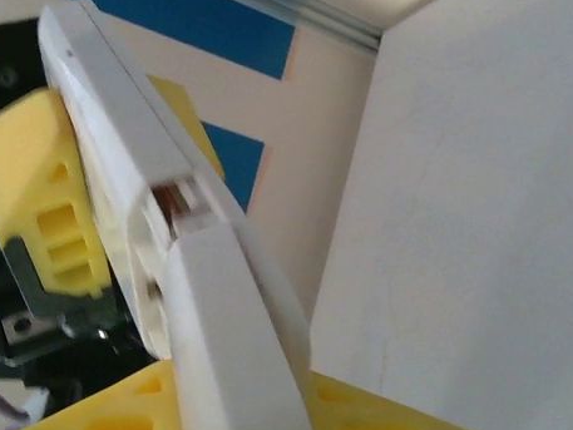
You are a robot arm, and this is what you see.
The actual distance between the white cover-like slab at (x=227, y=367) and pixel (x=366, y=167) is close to 71.7 centimeters.
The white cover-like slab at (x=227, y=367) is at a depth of 5.7 centimeters.
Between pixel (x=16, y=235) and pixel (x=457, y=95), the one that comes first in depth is pixel (x=16, y=235).
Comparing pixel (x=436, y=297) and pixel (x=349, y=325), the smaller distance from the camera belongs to pixel (x=436, y=297).
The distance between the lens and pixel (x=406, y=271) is 59.4 centimeters.
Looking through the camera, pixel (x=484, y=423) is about 43.4 centimeters away.
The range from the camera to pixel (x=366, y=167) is 75.7 centimeters.
